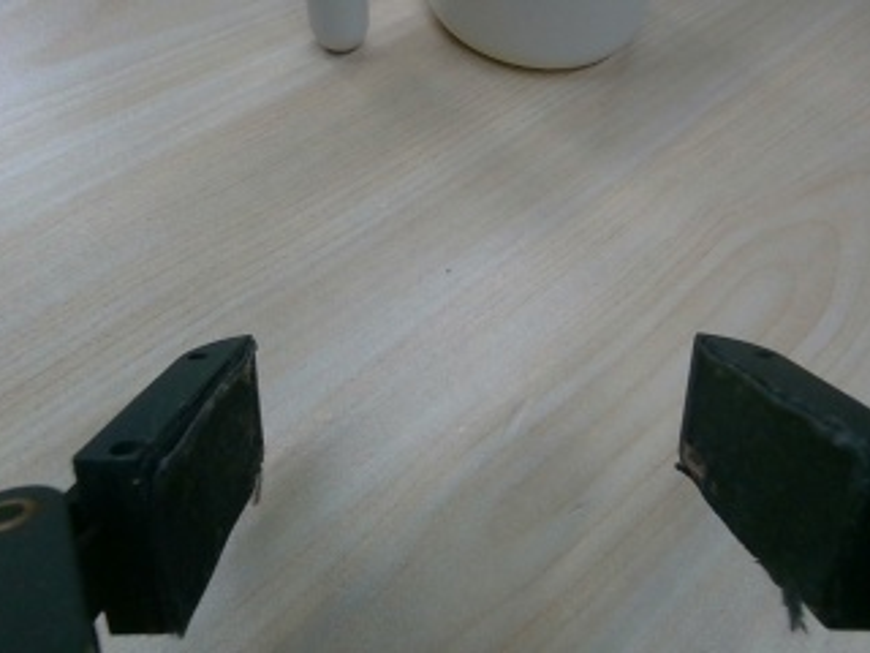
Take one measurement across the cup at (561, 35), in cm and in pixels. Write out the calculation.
Actual size ≈ 5.5 cm
Endpoints: (452, 35), (634, 35)
Apparent size = 634 - 452 = 182 px
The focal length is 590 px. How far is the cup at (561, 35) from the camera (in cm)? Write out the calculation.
Depth = focal length × actual size / apparent size = 590 × 5.5 / 182 = 17.8 cm
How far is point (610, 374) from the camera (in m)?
0.13
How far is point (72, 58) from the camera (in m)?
0.17
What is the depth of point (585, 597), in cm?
10.9
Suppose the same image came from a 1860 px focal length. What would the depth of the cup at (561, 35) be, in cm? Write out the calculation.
Depth = focal length × actual size / apparent size = 1860 × 5.5 / 182 = 56.2 cm
